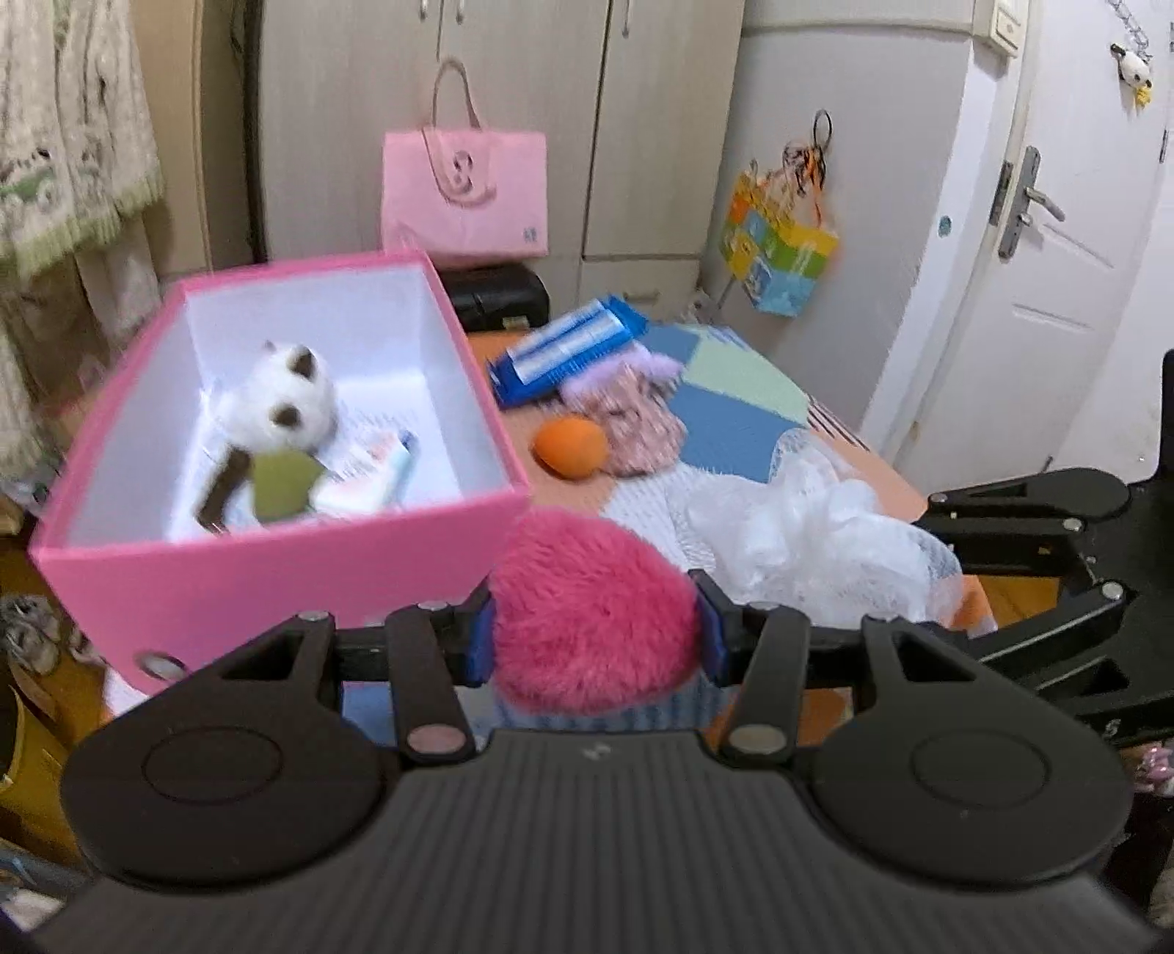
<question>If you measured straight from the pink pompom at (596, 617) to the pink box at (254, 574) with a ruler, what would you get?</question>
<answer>12.6 cm</answer>
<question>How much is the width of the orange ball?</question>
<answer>4.8 cm</answer>
